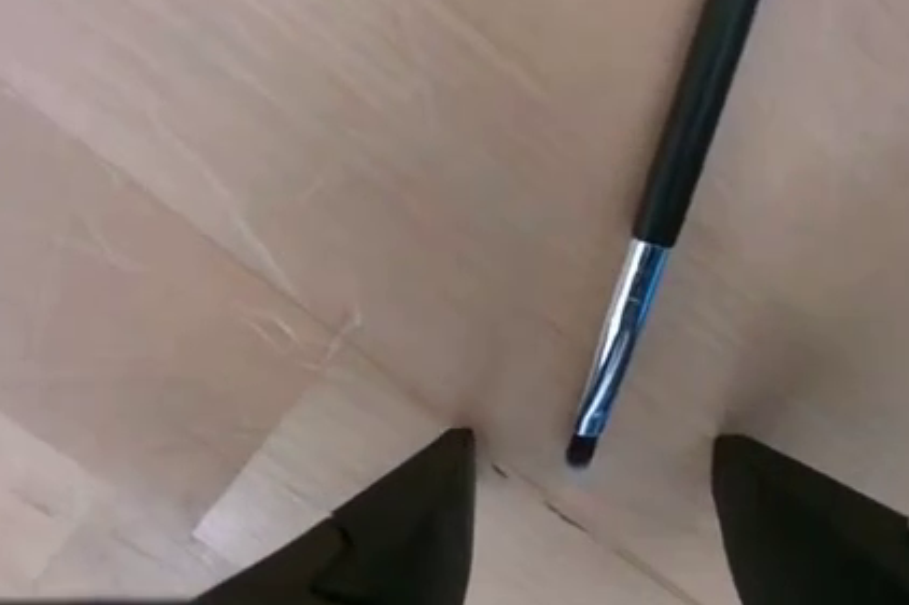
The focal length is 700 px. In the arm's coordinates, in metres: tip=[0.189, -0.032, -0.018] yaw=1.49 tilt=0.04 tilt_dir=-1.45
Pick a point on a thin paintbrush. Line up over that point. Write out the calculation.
Thin paintbrush: at (711, 54)
Where the gripper would land: (607, 458)
Offset right in the image ≈ 0.011 m
Offset up in the image ≈ 0.058 m
Image right, in the arm's axes = (cos(yaw), sin(yaw)) = (cos(1.49), sin(1.49)) = (0.081, 0.997)
Image up, in the arm's axes = (-sin(yaw), cos(yaw)) = (-0.997, 0.081)
Move = offset right × image right + offset up × image up = 0.011 × (0.081, 0.997) + 0.058 × (-0.997, 0.081) = (-0.057, 0.016) m
New position = tip + move = (0.189, -0.032) + (-0.057, 0.016) = (0.132, -0.016) m
Distance to move = √((-0.057)² + 0.016²) = 0.059 m
Lined up to begin with (within 0.02 m)? 0.059 ≥ 0.02, so no
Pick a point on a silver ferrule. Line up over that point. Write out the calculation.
Silver ferrule: at (645, 261)
Where the gripper would land: (607, 458)
Offset right in the image ≈ 0.004 m
Offset up in the image ≈ 0.032 m
Image right, in the arm's axes = (cos(yaw), sin(yaw)) = (cos(1.49), sin(1.49)) = (0.081, 0.997)
Image up, in the arm's axes = (-sin(yaw), cos(yaw)) = (-0.997, 0.081)
Move = offset right × image right + offset up × image up = 0.004 × (0.081, 0.997) + 0.032 × (-0.997, 0.081) = (-0.032, 0.007) m
New position = tip + move = (0.189, -0.032) + (-0.032, 0.007) = (0.157, -0.025) m
Distance to move = √((-0.032)² + 0.007²) = 0.033 m
Lined up to begin with (within 0.02 m)? 0.033 ≥ 0.02, so no
